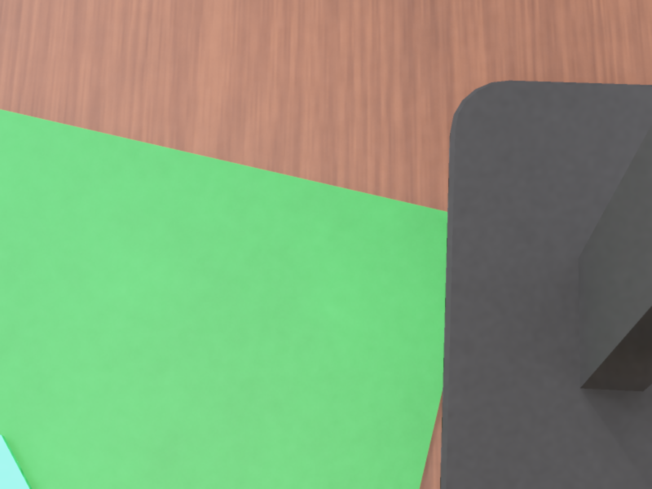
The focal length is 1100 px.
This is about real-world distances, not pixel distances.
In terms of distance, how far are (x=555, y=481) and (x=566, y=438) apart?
0.058ft

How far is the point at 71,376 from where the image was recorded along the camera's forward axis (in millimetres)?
465

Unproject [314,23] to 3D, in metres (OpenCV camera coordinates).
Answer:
(-0.005, -0.103, 0.514)

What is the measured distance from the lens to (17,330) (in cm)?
47.2

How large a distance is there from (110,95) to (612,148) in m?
0.226

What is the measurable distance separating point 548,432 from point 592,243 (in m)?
0.077

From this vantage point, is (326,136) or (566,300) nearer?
(566,300)

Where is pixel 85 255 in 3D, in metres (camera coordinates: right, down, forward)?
(-0.105, 0.005, 0.482)

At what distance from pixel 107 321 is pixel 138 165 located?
7.2 cm

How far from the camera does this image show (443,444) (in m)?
0.441

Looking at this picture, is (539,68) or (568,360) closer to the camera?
(568,360)

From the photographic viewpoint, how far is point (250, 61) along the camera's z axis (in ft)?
1.671

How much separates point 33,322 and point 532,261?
213 mm

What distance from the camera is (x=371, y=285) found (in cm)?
47.1

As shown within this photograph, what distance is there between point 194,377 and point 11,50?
182 millimetres

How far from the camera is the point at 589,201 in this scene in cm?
46.9

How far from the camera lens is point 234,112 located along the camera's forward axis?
0.502m

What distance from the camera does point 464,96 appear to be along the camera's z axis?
0.498 m

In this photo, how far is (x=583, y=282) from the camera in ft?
1.460

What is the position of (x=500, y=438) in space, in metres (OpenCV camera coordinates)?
(0.070, 0.077, 0.439)
